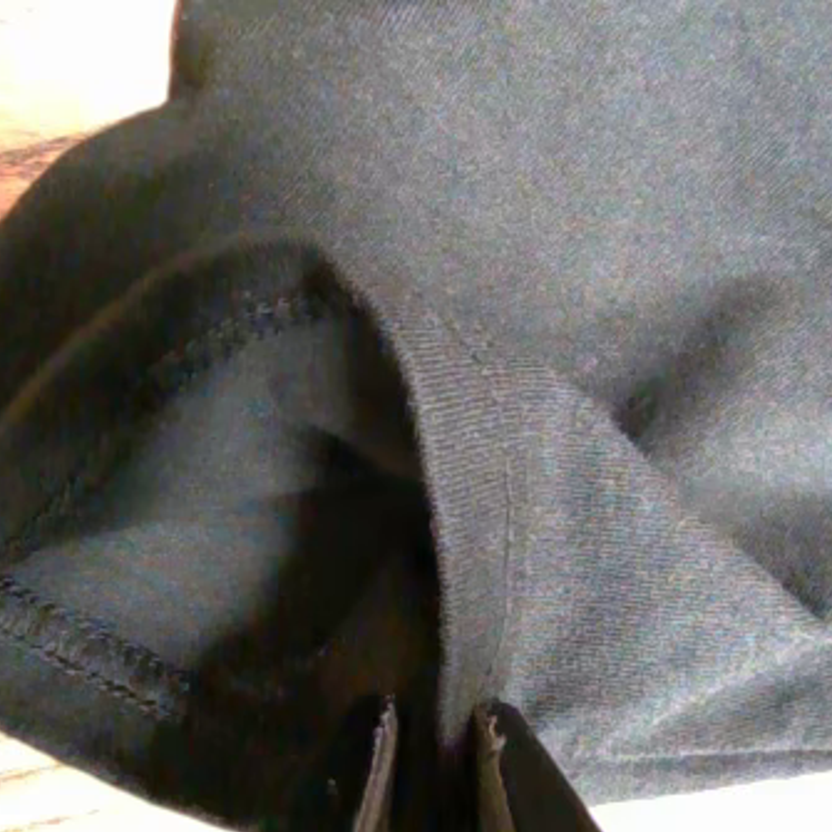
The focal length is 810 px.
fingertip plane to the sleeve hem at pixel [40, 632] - 1.6 cm.
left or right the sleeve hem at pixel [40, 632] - Left.
